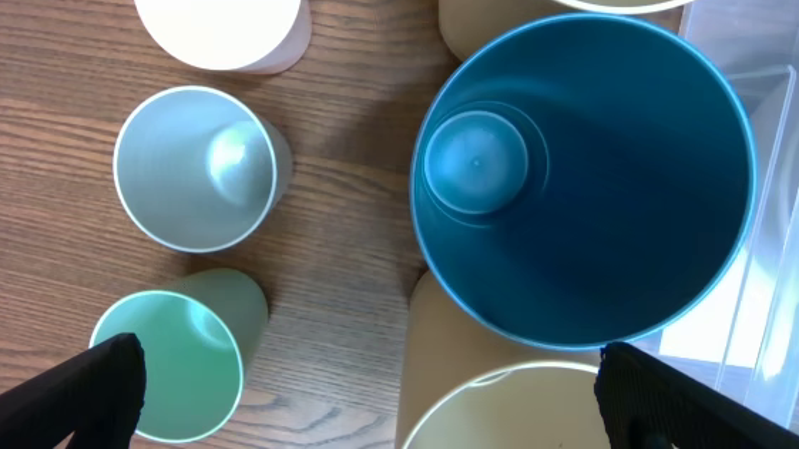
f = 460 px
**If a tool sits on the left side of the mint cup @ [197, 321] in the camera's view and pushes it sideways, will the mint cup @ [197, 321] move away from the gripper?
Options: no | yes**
no

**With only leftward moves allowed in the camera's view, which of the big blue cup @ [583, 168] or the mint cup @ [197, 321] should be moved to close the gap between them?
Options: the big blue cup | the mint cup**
the big blue cup

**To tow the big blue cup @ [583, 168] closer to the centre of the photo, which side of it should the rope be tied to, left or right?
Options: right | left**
left

